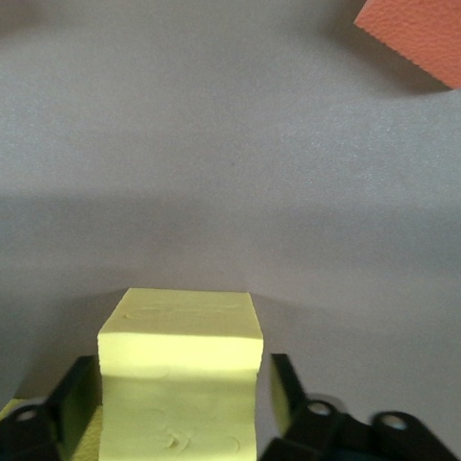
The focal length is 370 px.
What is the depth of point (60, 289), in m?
0.193
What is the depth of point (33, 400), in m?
0.198
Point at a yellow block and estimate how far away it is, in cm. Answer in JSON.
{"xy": [181, 352], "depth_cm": 12.9}
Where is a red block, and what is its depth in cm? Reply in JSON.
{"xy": [458, 40], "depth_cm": 14.5}
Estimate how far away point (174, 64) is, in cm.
17.8
